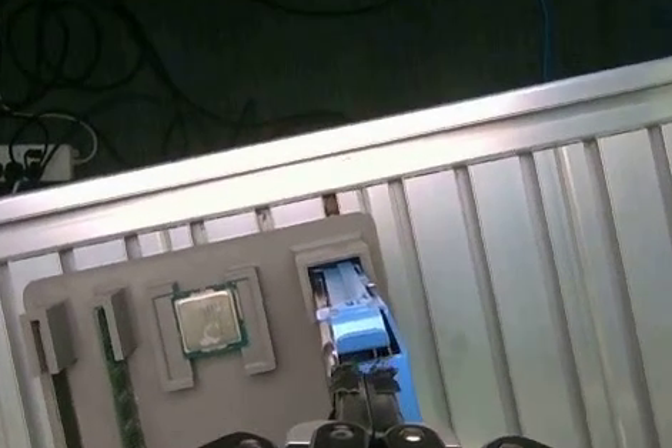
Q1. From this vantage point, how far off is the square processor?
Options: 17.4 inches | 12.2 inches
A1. 12.2 inches

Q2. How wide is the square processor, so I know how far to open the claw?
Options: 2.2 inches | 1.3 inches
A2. 1.3 inches

